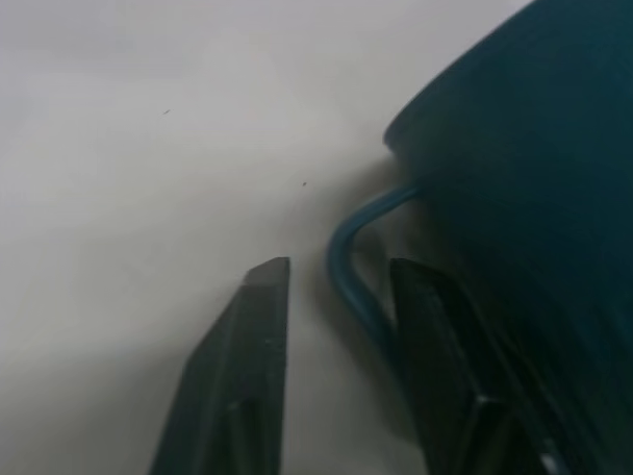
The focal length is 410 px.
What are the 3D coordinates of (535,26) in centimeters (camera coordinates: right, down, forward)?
(3.5, -3.4, 6.5)

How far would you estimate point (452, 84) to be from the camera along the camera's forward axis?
0.076 metres

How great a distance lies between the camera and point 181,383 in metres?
0.064

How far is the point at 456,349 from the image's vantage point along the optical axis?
6.3cm

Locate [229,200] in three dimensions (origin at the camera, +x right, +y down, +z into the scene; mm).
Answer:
(-22, -9, 103)

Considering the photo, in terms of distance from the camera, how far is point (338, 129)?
0.112m

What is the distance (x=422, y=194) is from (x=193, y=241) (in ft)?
0.179

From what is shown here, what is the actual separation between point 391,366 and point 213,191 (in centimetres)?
5.9

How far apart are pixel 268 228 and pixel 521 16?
0.068 meters

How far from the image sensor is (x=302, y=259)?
0.102m

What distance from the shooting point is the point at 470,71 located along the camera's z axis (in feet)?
0.238

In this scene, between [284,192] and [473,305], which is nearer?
[473,305]

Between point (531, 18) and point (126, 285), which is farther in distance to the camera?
point (126, 285)

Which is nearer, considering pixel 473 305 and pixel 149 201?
pixel 473 305

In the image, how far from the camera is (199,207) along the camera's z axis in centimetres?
10.1

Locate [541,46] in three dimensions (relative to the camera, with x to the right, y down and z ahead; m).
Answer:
(0.036, -0.030, 0.065)

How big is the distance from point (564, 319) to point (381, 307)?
0.035 metres

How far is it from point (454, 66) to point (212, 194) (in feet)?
0.202

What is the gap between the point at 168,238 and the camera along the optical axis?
9.8 centimetres

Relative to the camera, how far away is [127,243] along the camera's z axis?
0.096 m
